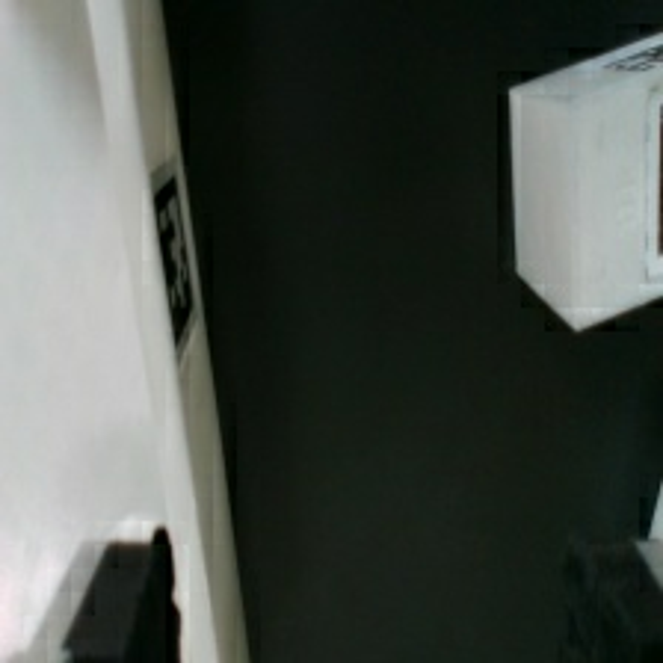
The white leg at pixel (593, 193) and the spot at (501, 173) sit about three centimetres from each other.
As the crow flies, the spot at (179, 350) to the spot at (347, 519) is six centimetres.
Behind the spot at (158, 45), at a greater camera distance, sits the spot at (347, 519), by four centimetres.
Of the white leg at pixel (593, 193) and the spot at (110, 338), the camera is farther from the spot at (110, 338).
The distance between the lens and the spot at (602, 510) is sixteen centimetres.
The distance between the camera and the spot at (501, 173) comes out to thirteen centimetres.
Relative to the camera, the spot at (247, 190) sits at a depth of thirteen centimetres.
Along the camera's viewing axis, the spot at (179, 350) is ten centimetres out.
